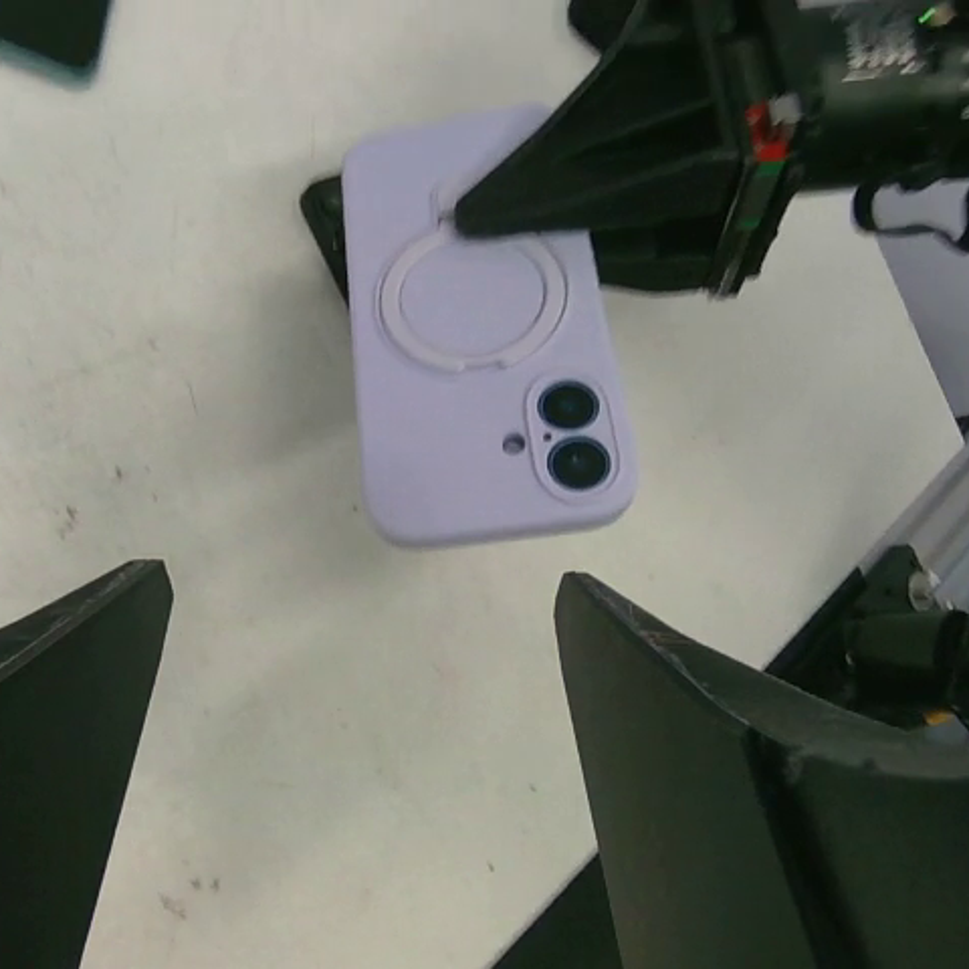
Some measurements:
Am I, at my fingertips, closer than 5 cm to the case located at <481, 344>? no
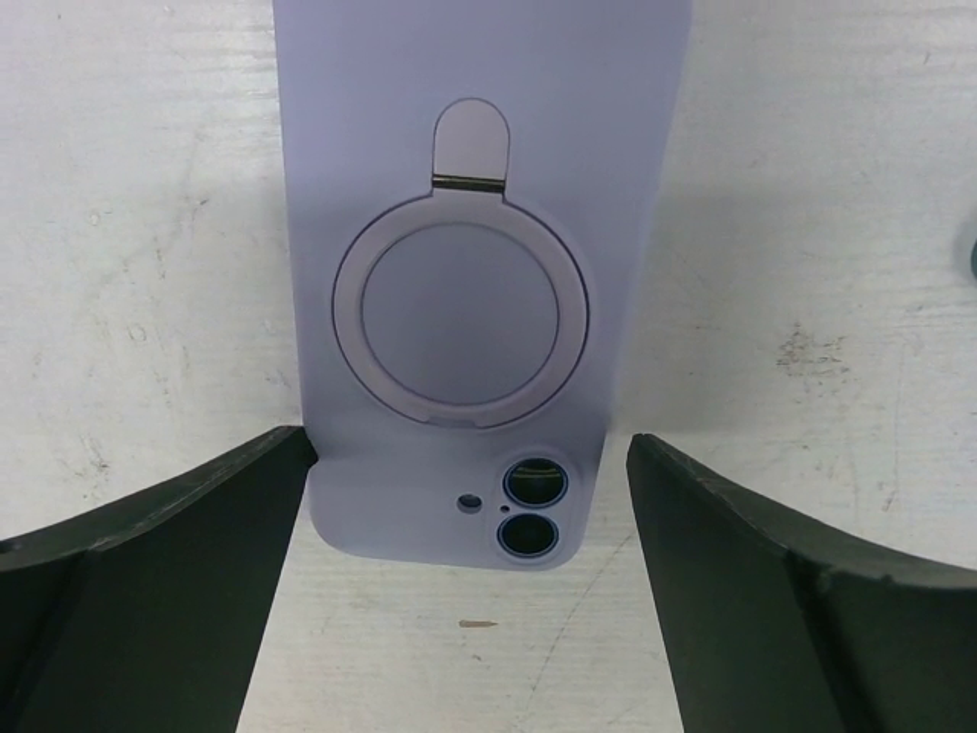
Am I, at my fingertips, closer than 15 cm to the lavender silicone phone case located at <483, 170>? yes
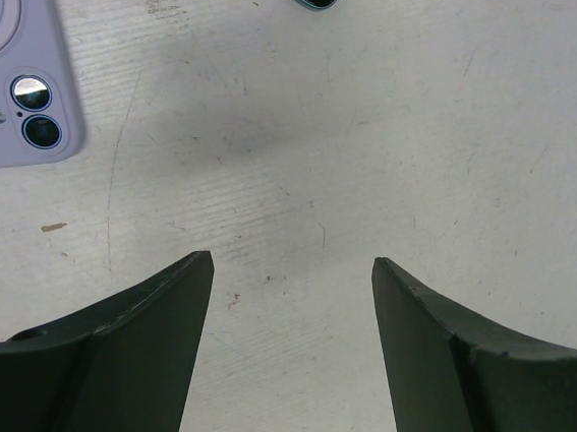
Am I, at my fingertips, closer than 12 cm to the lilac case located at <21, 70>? no
